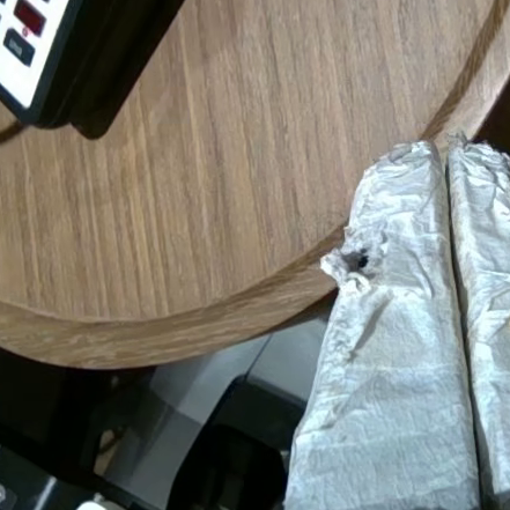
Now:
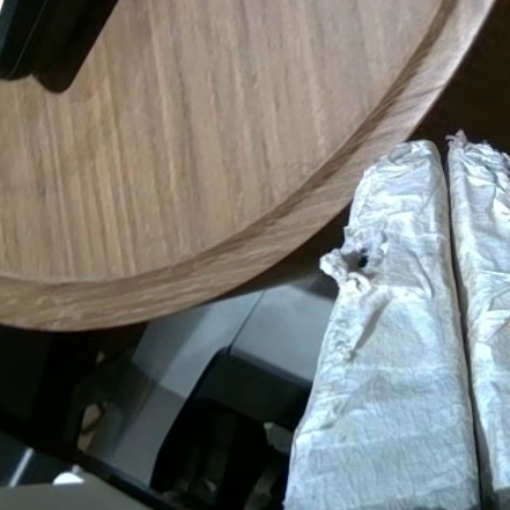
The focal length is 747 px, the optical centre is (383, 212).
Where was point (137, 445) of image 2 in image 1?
[153, 470]
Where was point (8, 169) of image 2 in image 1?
[45, 211]
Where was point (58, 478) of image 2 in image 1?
[81, 507]
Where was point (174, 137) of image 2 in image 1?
[207, 183]
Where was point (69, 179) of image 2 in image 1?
[105, 222]
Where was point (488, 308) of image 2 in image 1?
on the gripper
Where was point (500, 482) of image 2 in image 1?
on the gripper
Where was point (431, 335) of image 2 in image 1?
on the gripper
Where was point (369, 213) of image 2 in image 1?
on the gripper
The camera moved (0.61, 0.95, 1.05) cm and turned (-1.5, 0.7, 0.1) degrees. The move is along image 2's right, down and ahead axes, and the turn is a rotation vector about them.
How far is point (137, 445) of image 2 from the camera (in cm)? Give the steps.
Same point in image 1: (153, 470)
Lens distortion: small
With the camera's turn undone = (153, 470) rotated by (1.5, -0.7, -0.1) degrees = (145, 450)
Shift in x = 145 - 137 = 8 px, too small to triangulate
Depth ~ 69.4 cm
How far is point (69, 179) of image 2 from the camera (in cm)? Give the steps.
Same point in image 1: (105, 222)
Lens distortion: small
With the camera's turn undone = (105, 222) rotated by (1.5, -0.7, -0.1) degrees = (95, 203)
Shift in x = 95 - 69 = 26 px
Pixels from centre = 95 - 383 = -288 px
Depth = (focal length * move right - pixels from centre * move ahead) / shift = (747 * 0.61 - (-288) * 1.05) / 26 = (455.67 - (-302.4)) / 26 = 758.07 / 26 = 29.2 cm
